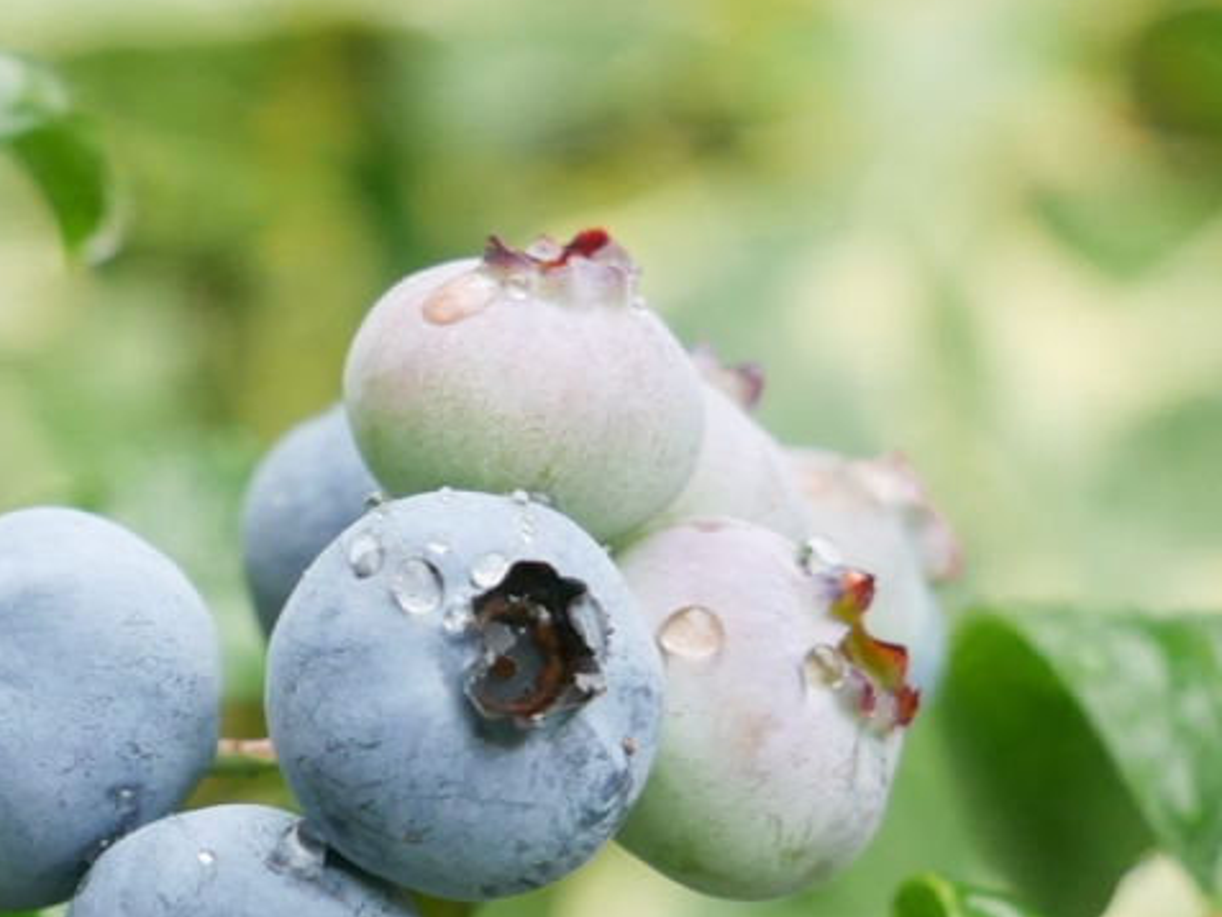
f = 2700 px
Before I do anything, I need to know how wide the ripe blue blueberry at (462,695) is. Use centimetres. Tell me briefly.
Maybe 1.4 cm.

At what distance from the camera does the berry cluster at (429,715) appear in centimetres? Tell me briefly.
Depth: 9.7 cm.

